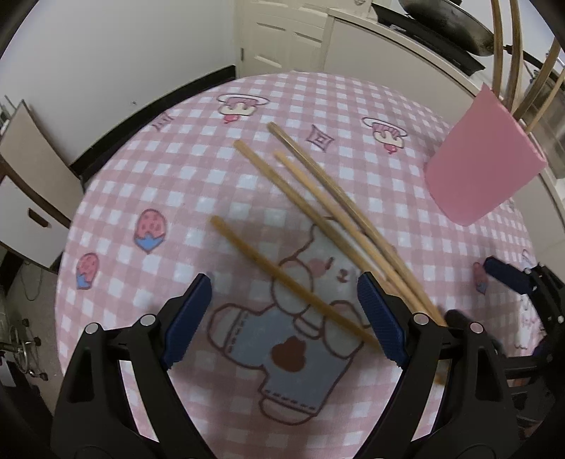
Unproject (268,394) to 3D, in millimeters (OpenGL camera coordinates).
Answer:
(-9, -98, -92)

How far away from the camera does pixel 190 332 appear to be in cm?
8.1

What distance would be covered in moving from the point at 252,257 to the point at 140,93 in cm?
142.1

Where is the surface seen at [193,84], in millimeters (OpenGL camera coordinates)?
(-619, 915, -1196)

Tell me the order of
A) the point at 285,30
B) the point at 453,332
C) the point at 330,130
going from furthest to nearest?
the point at 285,30
the point at 330,130
the point at 453,332

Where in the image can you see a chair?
(24, 348)

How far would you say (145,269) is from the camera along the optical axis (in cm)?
11.6

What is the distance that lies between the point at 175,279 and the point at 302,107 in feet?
0.617

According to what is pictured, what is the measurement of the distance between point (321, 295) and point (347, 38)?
50.5 centimetres

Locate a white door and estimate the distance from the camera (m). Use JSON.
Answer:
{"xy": [283, 36], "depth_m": 0.903}

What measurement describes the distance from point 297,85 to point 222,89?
8.5 centimetres

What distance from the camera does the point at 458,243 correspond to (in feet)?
0.483

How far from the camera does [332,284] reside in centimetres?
12.6

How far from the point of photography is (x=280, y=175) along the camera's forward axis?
0.157 metres

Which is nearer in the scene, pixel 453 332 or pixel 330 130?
pixel 453 332

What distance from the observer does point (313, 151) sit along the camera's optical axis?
0.171 m

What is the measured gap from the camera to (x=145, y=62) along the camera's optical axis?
818mm

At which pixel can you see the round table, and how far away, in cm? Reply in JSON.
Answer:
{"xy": [147, 197], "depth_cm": 13.8}

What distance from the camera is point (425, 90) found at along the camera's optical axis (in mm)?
311

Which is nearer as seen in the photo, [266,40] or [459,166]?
[459,166]
